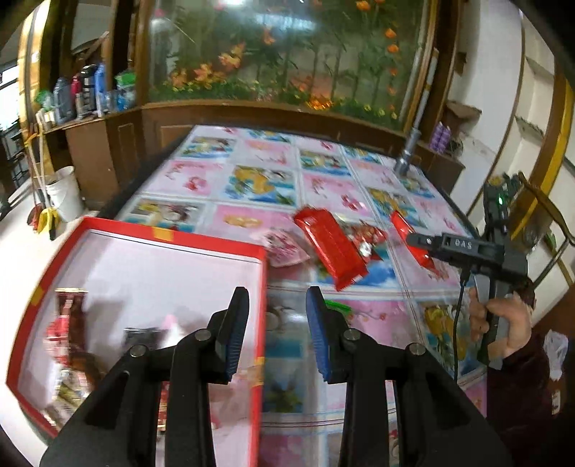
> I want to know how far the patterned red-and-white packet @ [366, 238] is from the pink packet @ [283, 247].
They're about 4.7 inches apart.
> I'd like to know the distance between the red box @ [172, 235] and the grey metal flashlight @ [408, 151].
Estimated: 25.4 inches.
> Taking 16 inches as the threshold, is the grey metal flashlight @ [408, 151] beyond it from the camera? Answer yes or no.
Yes.
